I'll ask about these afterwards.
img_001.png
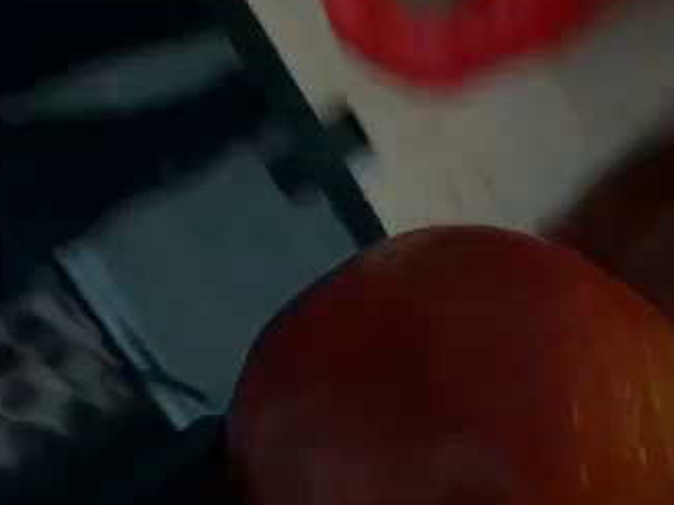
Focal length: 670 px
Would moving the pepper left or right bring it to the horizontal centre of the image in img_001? left
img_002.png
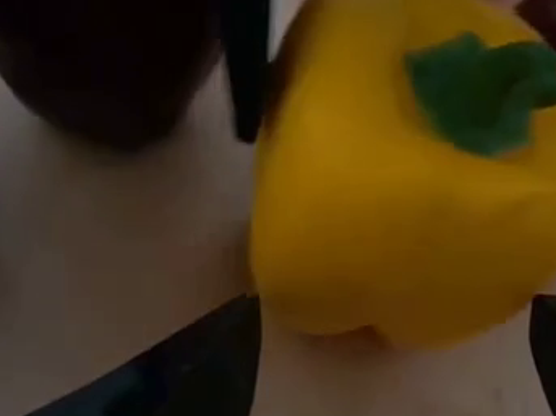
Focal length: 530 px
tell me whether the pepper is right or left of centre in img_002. right
